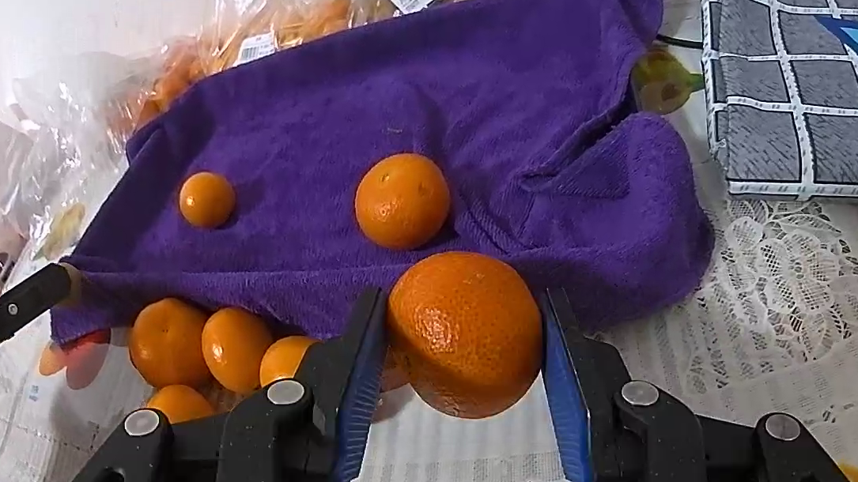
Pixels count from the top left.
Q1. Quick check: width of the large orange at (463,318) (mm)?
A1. I'd say 34 mm.

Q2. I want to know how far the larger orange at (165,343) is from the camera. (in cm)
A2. Approximately 16.8 cm.

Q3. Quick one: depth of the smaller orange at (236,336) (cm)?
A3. I'd estimate 16.8 cm.

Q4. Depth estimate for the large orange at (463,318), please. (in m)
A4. I'd estimate 0.103 m.

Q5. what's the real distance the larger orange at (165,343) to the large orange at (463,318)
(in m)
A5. ~0.145 m

